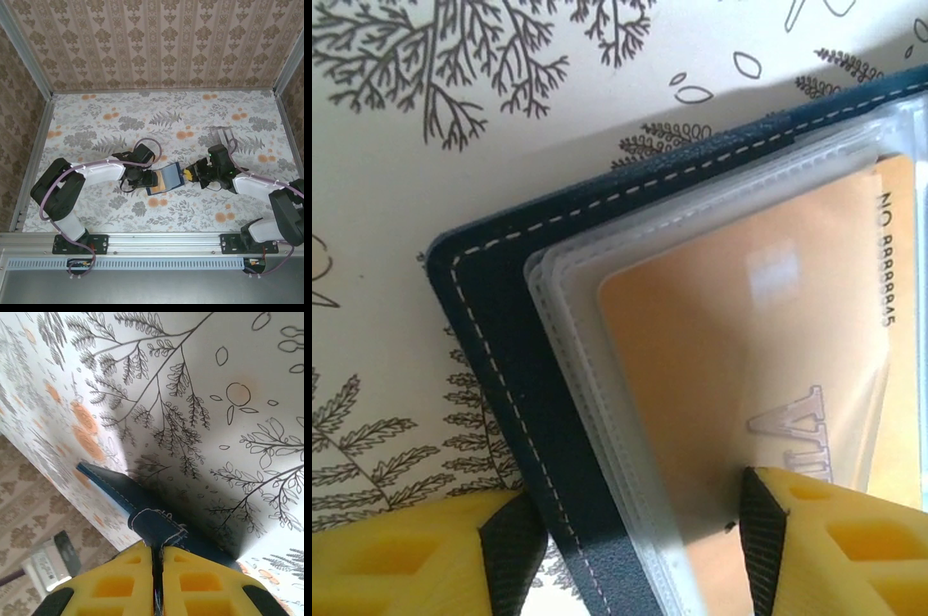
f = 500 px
Measured from the fingertips, the card holder at pixel (493, 347) is 4.0cm away.
